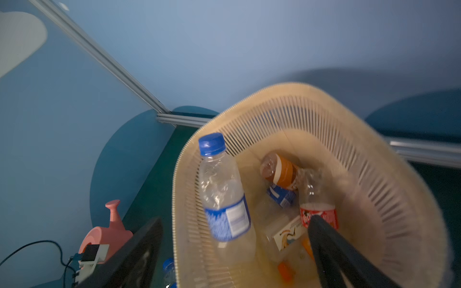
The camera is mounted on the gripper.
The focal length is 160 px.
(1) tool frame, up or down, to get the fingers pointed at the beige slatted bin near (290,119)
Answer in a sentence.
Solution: In the tool frame, pointing straight at the beige slatted bin near (290,119) requires the gripper to move down.
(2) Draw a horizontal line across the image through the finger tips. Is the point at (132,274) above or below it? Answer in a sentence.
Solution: The point at (132,274) appears below the finger tips in the image.
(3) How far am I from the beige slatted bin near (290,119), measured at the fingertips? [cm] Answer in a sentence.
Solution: The gap from the gripper tips to the beige slatted bin near (290,119) is around 22.8cm.
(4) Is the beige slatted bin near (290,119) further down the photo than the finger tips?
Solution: No.
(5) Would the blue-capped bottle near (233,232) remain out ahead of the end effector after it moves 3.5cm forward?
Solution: yes
